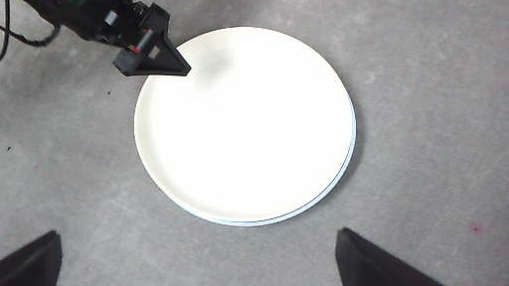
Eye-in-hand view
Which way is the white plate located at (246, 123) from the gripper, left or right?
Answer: right
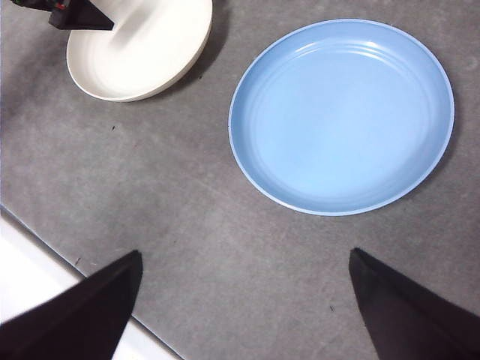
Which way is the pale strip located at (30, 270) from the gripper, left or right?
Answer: left
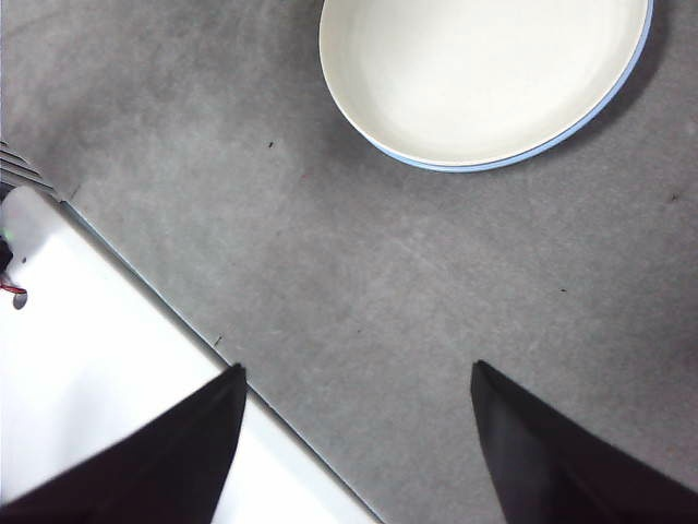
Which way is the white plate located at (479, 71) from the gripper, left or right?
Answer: right
